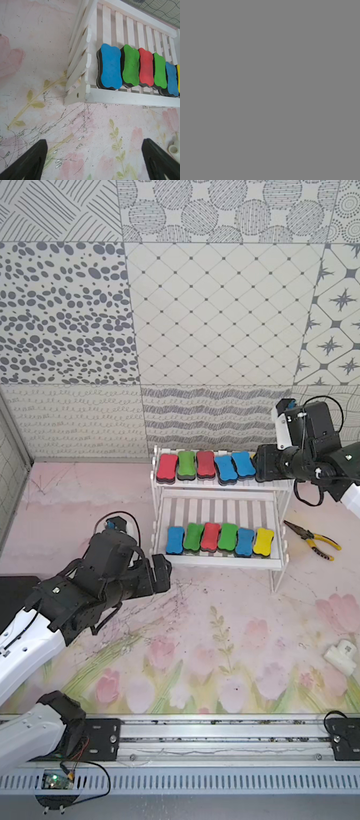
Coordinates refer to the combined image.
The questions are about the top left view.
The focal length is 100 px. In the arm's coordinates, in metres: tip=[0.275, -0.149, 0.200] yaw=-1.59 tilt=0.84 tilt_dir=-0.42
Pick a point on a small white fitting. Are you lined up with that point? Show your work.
Small white fitting: at (178, 151)
Where the gripper would land if lowered straight down: (66, 129)
Error right in the picture ~ 0.387 m
Error up in the picture ~ -0.083 m
Picture right, in the arm's axes = (cos(yaw), sin(yaw)) = (cos(-1.59), sin(-1.59)) = (-0.019, -1.000)
Picture up, in the arm's axes = (-sin(yaw), cos(yaw)) = (1.000, -0.019)
Move = error right * picture right + error up * picture up = 0.387 * (-0.019, -1.000) + (-0.083) * (1.000, -0.019) = (-0.090, -0.385) m
Target = tip + move = (0.275, -0.149) + (-0.090, -0.385) = (0.185, -0.534) m
Length of the move = sqrt((-0.090)**2 + (-0.385)**2) = 0.395 m
Lined up (within 0.02 m)? 0.395 >= 0.02, so no
